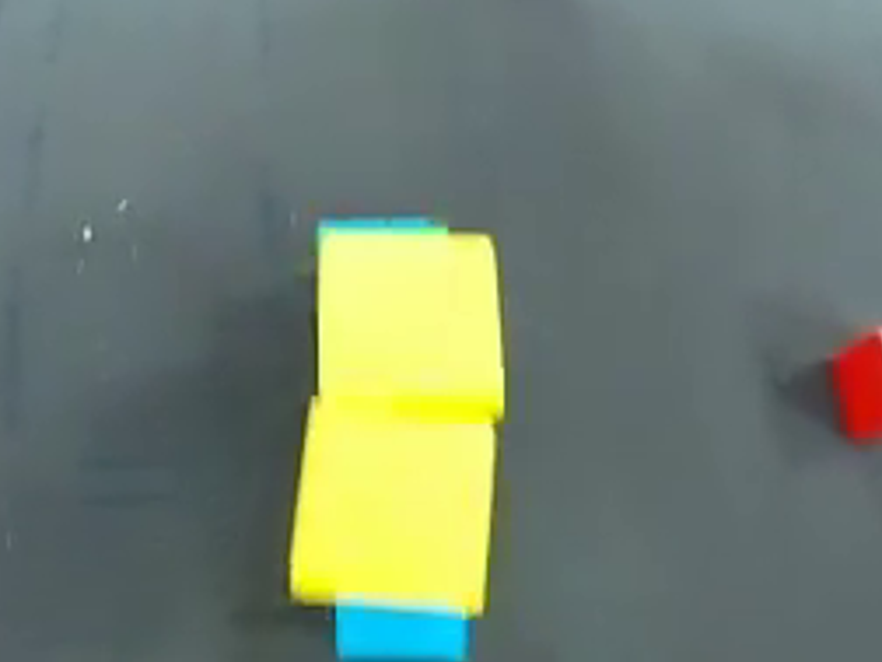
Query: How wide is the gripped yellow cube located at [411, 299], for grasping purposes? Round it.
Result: 3 centimetres.
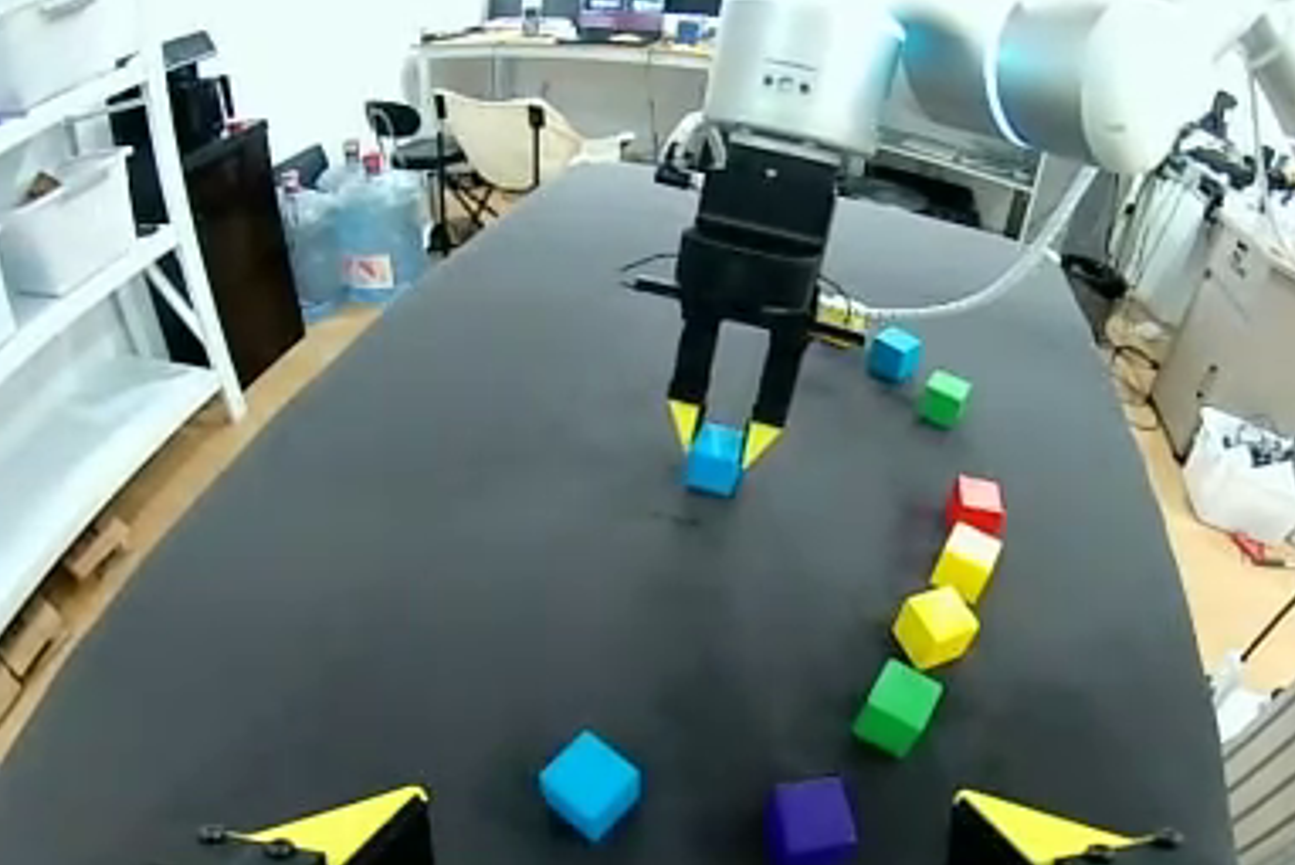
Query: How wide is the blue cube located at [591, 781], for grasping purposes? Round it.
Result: 4 centimetres.
